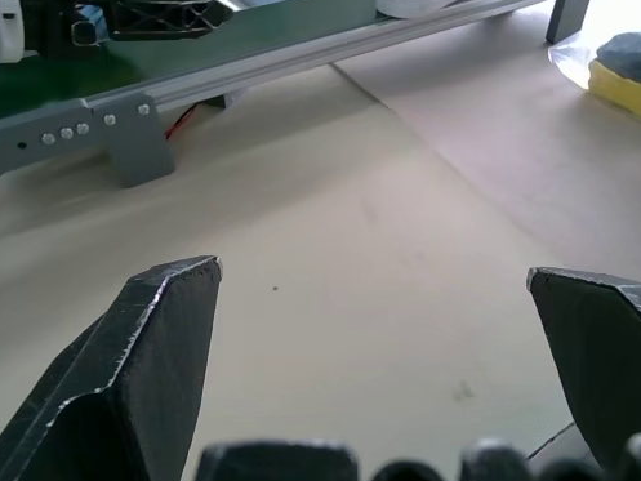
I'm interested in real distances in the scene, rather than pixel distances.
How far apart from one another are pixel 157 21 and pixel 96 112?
7.0 centimetres

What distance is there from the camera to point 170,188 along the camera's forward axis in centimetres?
37.1

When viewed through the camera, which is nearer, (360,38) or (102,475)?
(102,475)

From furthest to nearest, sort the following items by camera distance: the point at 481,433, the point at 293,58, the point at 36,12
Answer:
the point at 293,58
the point at 36,12
the point at 481,433

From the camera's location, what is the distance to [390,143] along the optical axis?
41.6cm

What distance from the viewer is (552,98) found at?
18.13 inches

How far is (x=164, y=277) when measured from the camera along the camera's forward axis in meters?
0.079

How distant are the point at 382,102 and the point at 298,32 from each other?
10.2 cm

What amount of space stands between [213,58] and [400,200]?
0.552 feet

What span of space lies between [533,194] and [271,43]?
22.5cm

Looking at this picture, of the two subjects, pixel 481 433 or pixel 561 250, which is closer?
pixel 481 433

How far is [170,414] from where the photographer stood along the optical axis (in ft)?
0.236

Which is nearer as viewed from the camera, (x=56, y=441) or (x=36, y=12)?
(x=56, y=441)

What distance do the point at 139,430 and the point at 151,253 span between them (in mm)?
274

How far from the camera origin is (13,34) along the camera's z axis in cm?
28.1

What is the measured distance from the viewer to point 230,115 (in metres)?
0.447

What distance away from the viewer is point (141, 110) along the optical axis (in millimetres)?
340

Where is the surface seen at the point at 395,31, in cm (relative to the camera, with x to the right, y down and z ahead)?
(6.3, -17.5, 42.6)

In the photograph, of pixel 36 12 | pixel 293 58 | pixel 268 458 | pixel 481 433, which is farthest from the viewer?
pixel 293 58

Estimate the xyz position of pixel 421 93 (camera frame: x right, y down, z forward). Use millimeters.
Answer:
(94, -137, 473)

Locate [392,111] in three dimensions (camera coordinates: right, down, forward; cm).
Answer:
(6.5, -11.4, 45.1)

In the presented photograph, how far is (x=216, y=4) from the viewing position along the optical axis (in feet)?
1.130
